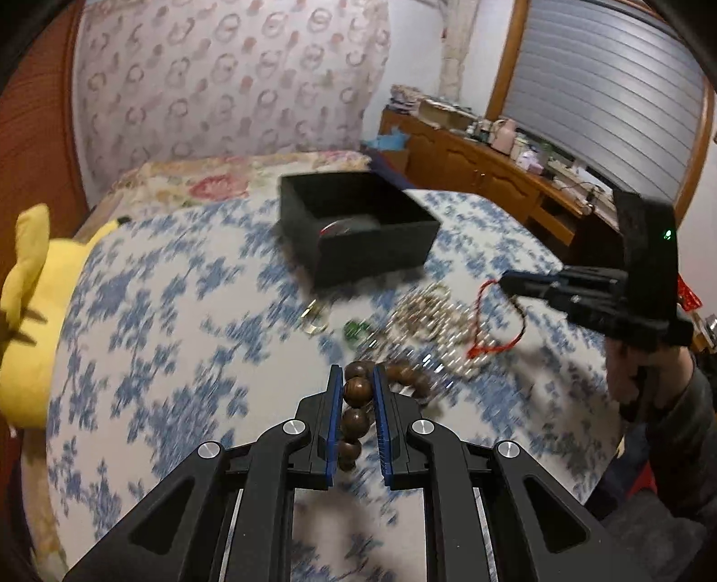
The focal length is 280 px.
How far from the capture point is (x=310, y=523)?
0.369ft

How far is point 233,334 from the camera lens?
19.5 cm

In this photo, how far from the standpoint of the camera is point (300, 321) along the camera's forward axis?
0.217m

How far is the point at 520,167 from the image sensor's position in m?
1.255

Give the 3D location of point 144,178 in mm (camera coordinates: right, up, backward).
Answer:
(-934, 509, -883)

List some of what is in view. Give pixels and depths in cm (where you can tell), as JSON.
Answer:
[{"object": "brown wooden bead bracelet", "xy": [357, 388]}, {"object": "red cord", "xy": [487, 313]}, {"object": "yellow plush toy", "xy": [28, 313]}, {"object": "wooden sideboard", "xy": [485, 164], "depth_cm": 135.1}]

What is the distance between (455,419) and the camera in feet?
0.575

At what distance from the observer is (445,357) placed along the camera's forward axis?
211mm

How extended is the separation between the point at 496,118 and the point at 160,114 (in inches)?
93.00

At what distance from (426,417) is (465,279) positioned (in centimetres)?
17.4

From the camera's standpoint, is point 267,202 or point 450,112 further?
point 450,112

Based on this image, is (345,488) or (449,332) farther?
(449,332)

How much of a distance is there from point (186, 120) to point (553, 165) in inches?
95.33

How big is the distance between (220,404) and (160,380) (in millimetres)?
52

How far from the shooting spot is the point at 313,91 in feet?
5.449

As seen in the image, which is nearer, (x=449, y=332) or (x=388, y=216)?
(x=449, y=332)

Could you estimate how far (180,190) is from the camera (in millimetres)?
915

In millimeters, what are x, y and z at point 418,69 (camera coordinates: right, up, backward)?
(510, 1904, -1789)
